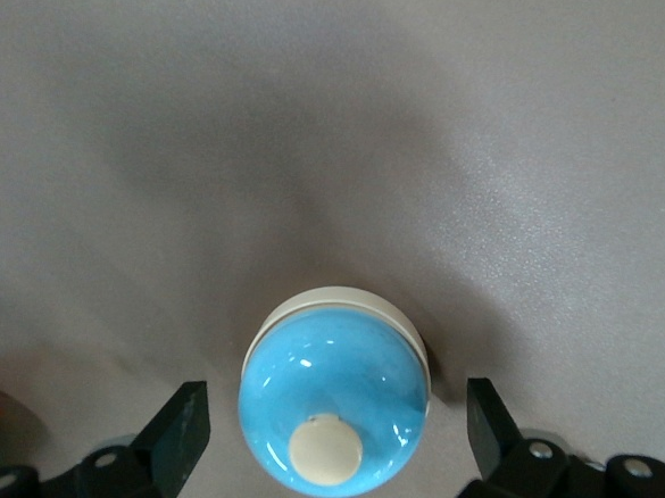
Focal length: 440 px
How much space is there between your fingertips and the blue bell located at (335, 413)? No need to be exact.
~5 centimetres
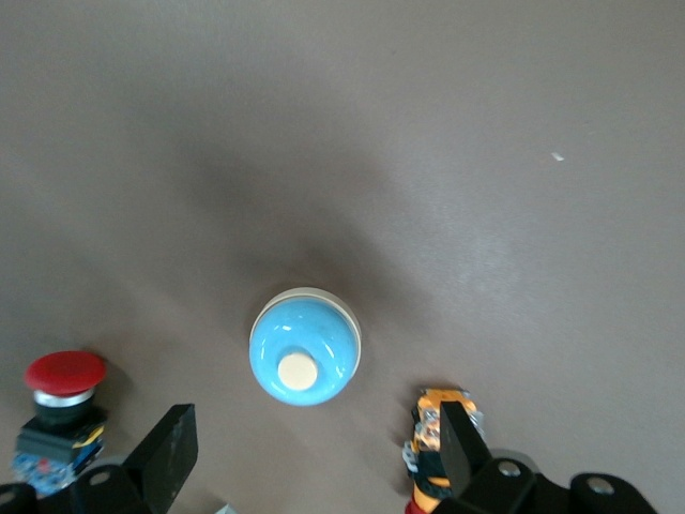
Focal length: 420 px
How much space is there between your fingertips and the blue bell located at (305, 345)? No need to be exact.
~5 centimetres
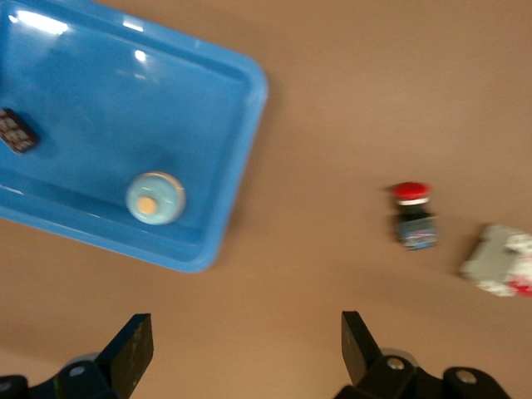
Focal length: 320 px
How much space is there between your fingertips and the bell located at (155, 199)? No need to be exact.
~24 centimetres
